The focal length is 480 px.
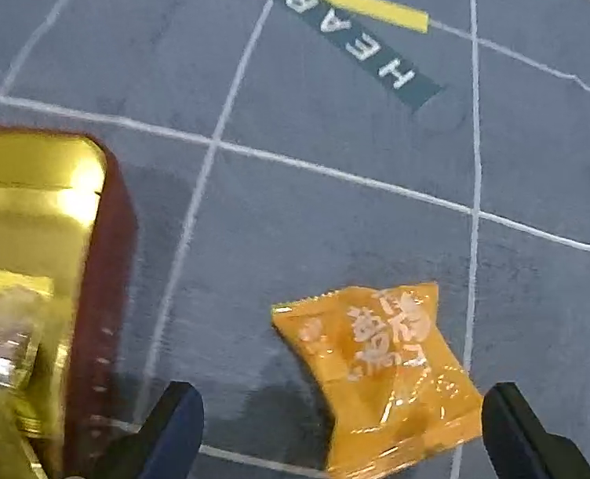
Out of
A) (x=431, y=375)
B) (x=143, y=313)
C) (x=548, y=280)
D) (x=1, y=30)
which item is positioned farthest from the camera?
(x=1, y=30)

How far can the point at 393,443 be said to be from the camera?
0.152m

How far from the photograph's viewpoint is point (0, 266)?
0.181 metres

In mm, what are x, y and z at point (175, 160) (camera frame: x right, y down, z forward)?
(-54, -36, 211)

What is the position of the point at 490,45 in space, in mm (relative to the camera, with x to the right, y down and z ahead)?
(120, -124, 270)

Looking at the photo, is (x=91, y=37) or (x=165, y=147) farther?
(x=91, y=37)

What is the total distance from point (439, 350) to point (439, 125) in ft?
0.407

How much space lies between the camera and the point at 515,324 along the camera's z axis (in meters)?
0.199

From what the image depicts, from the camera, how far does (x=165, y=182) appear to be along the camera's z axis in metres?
0.207

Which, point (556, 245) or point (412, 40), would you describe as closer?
point (556, 245)

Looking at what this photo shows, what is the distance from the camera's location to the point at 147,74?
22.9 centimetres

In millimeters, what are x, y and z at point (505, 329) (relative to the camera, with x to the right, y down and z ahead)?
(93, 40, 197)

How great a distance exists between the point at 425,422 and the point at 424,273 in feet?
0.228

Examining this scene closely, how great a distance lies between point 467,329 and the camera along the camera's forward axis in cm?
19.6

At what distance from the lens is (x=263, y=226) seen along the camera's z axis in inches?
8.03

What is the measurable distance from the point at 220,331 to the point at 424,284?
8.6cm

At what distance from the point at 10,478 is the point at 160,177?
13.7cm

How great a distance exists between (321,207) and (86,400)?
12.5 centimetres

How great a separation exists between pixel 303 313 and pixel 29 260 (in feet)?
0.388

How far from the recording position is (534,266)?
0.212 meters

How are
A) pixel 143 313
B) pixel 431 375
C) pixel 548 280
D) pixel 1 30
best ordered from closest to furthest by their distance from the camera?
pixel 431 375
pixel 143 313
pixel 548 280
pixel 1 30

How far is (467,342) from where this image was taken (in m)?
0.194

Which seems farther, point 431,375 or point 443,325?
point 443,325
